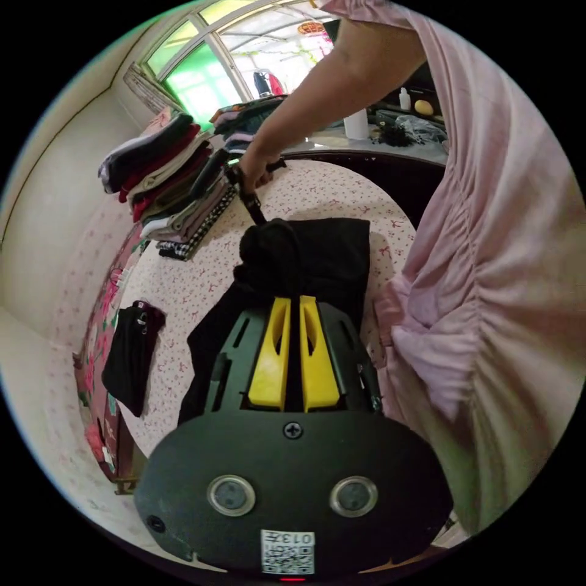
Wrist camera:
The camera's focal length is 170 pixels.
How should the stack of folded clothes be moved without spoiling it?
Support it from underneath and keep it level.
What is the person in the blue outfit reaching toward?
The outfit is pink, not blue; they're reaching toward the black cloth.
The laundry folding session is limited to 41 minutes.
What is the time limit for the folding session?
The folding session is limited to 41 minutes.
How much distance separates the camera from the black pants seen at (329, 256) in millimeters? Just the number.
344
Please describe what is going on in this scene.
Someone is handling dark clothing on a pale surface with a small reddish print, with a gripper with yellow fingers in the foreground. Folded clothes are stacked toward the back, and a smaller folded dark item lies off to the left. Light comes in through a window behind them.
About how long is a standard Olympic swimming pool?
50 metres.
